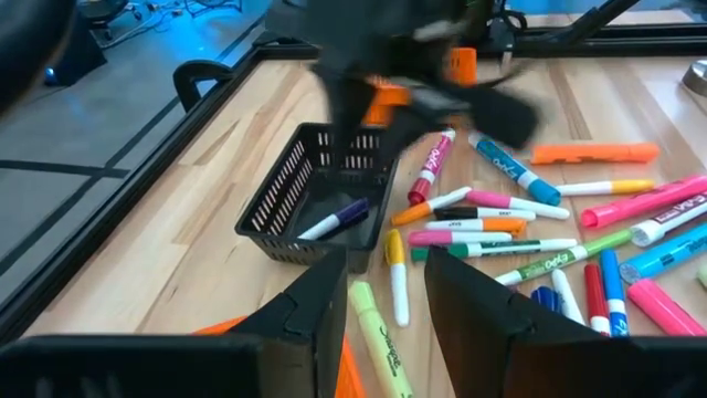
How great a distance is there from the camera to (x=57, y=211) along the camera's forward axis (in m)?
1.726

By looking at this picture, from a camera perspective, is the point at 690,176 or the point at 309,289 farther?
the point at 690,176

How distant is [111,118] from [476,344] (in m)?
2.902

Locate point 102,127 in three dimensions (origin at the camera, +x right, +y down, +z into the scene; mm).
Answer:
(-1646, -484, 2298)

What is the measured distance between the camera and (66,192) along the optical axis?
1.831 meters

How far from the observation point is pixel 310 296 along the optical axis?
7.2cm

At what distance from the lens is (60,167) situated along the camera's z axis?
2.009 metres

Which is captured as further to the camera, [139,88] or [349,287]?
[139,88]

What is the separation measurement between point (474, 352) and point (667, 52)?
2.137 ft

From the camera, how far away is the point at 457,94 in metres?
0.192

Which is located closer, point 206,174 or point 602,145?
point 602,145

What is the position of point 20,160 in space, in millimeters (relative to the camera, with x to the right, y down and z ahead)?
(-1988, -246, 2099)

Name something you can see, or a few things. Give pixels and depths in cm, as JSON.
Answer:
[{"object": "purple marker", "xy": [337, 217], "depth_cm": 32.4}, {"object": "black basket", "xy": [322, 199], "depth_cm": 36.0}]

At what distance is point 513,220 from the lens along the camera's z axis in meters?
0.309

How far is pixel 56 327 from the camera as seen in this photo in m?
0.292

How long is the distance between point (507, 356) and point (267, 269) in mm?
276

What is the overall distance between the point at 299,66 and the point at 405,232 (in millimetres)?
404

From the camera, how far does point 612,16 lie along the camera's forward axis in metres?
0.501
